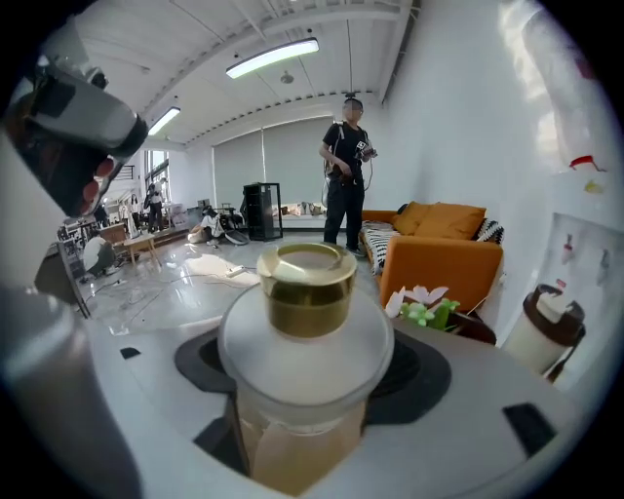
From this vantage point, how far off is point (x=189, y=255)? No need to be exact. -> The camera is 2.0 m from point (x=189, y=255).
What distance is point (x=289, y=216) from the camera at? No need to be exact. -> 3.4 m from the camera.
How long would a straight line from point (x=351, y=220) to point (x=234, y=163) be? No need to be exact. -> Around 3.6 m.
